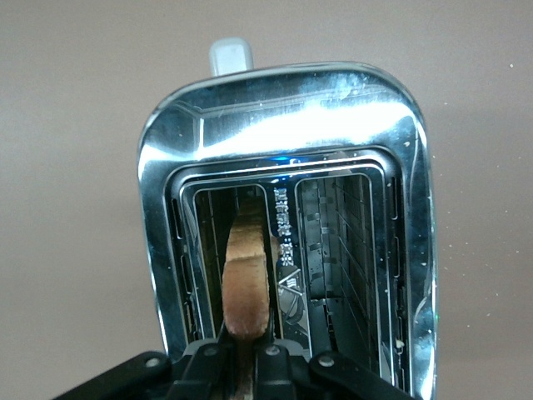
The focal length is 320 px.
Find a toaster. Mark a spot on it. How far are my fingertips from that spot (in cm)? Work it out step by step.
Where the fingertips would meet: pixel (249, 325), depth ≈ 16.4 cm
Toaster: pixel (322, 139), depth ≈ 15.4 cm
Ahead = object depth - fingertip depth = 15.4 - 16.4 = -1.0 cm
Right of the fingertips ≈ 3.6 cm
Down from the fingertips ≈ -9.3 cm
Straight-line distance = sqrt(ahead^2 + right^2 + down^2) = sqrt((-1.0)^2 + 3.6^2 + (-9.3)^2) = 10.0 cm
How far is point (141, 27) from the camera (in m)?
0.33
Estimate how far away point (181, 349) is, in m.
0.18
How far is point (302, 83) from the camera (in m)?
0.15
